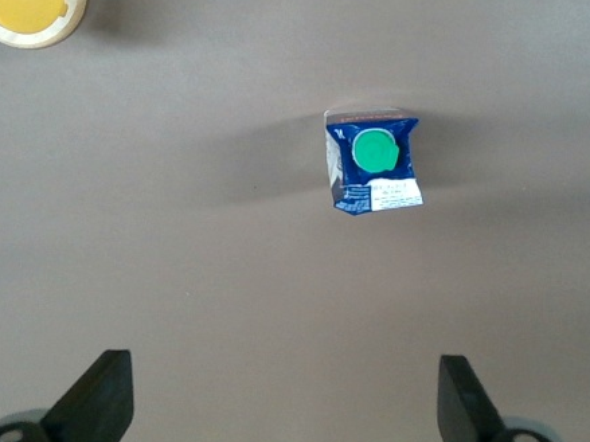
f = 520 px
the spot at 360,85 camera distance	22.3 in
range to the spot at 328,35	21.8 in
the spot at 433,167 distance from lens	23.1 in
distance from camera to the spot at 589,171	22.7 in
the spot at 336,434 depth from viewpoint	26.8 in
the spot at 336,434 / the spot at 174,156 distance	15.9 in
